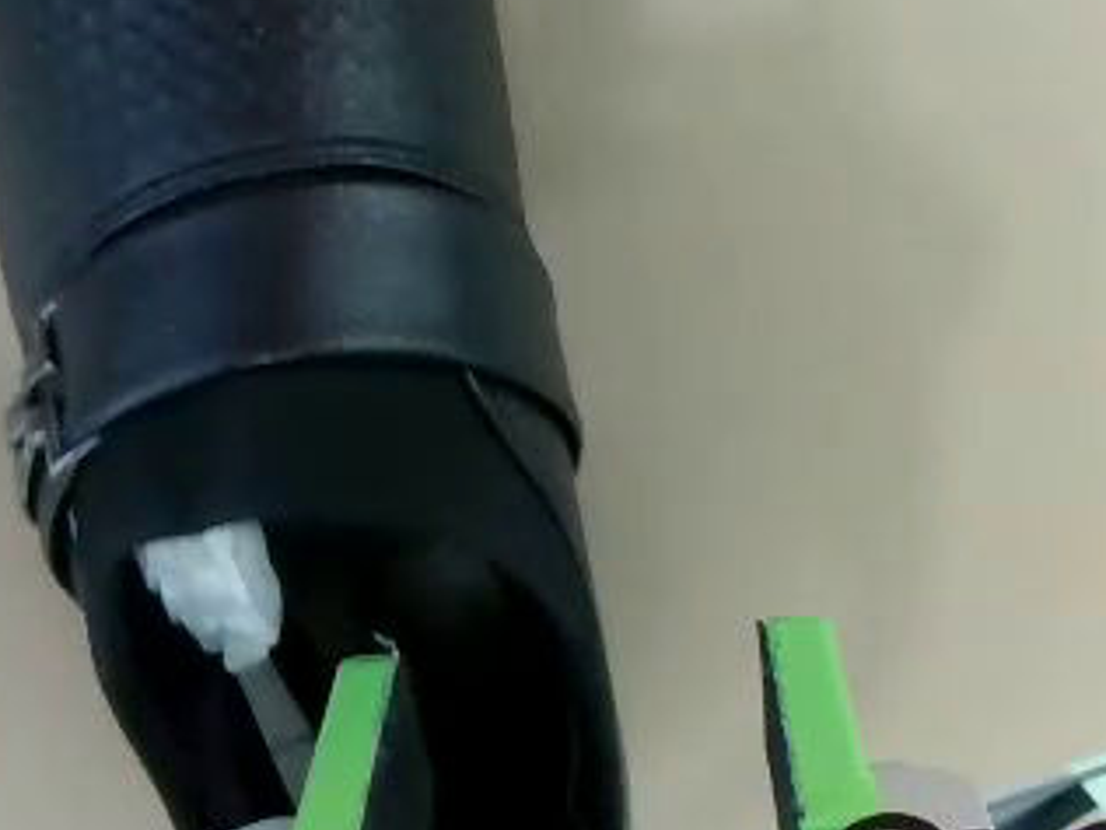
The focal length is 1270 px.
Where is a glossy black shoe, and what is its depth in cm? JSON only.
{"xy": [253, 180], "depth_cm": 14.8}
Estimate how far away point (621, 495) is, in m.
0.248
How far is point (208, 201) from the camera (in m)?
0.148
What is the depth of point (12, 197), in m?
0.167
